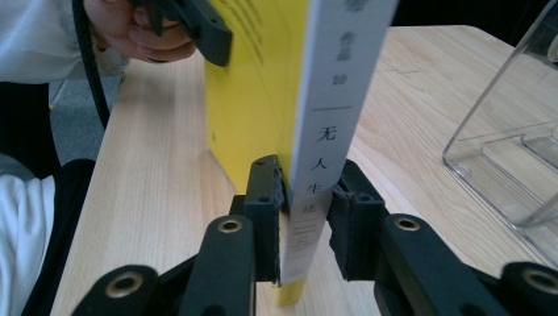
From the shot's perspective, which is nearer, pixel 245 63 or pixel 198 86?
pixel 245 63

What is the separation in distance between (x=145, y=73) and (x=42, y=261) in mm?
219

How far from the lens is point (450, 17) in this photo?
4.197 ft

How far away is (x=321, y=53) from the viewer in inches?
2.22

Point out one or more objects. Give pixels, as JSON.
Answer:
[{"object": "yellow cover", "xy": [254, 99]}]

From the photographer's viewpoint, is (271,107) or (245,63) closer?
(271,107)

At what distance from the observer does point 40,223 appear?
251mm

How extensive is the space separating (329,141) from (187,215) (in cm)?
15.9

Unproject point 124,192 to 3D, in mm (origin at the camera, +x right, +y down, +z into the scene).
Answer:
(-116, 26, 214)

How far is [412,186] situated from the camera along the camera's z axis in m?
0.237

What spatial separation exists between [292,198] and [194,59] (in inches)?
13.32

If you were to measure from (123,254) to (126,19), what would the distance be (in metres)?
0.160

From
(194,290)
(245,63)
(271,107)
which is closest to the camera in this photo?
(194,290)

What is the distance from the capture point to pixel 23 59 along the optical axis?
0.785ft

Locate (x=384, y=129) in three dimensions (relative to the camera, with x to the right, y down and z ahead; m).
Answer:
(0.108, -0.029, 0.289)

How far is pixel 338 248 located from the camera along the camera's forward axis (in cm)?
8.3

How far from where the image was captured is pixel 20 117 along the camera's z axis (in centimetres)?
36.2

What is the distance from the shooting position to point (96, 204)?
0.672 ft
